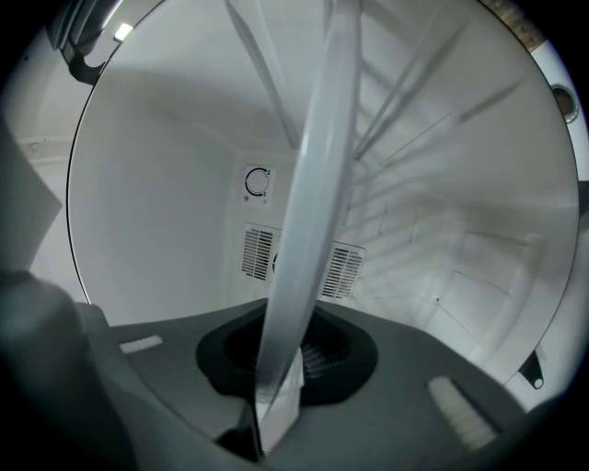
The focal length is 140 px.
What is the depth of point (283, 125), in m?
0.123
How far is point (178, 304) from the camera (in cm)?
14.1
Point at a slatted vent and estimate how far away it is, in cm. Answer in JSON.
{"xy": [258, 252], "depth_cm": 22.9}
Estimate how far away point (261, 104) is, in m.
0.093
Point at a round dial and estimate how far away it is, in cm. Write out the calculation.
Position in the image: (258, 182)
Endpoints: (257, 167), (257, 196)
Size in pixels = 196 - 167 = 29 px
Real size: about 4.7 cm
Depth = focal length * real size / size in pixels = 140 * 4.7 / 29 = 22.7 cm
